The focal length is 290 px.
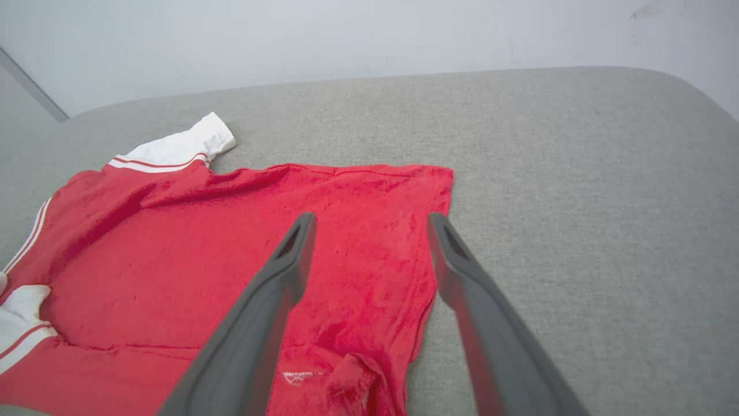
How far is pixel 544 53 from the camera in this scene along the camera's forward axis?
1.700 ft

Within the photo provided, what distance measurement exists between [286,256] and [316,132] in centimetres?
26.9

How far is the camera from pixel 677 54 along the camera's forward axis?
0.475 metres

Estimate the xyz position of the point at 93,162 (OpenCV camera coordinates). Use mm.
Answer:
(-379, -56, 374)

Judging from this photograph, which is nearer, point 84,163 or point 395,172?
point 395,172

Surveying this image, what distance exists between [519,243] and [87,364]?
33.7 centimetres

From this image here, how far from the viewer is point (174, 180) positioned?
0.283 m

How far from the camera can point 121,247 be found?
0.840 feet

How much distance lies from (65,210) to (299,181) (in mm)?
275

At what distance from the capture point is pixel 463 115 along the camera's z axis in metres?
0.317

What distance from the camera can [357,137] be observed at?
1.025 ft

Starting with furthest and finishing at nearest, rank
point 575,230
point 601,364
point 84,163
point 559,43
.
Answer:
point 559,43 → point 84,163 → point 575,230 → point 601,364

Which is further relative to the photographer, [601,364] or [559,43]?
[559,43]

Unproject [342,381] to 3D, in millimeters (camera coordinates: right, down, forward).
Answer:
(-12, 85, 132)

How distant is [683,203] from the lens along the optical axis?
0.691ft

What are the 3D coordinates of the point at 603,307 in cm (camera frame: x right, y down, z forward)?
(14.9, 6.6, 17.3)

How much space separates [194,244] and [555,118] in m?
0.376

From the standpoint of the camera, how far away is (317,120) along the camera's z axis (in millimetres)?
352

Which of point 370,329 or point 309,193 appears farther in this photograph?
point 309,193

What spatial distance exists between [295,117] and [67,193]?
0.278 metres

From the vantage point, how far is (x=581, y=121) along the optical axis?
28.6 centimetres

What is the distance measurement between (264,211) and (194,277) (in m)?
0.077

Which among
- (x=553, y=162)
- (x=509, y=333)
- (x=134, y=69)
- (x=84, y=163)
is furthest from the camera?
(x=134, y=69)
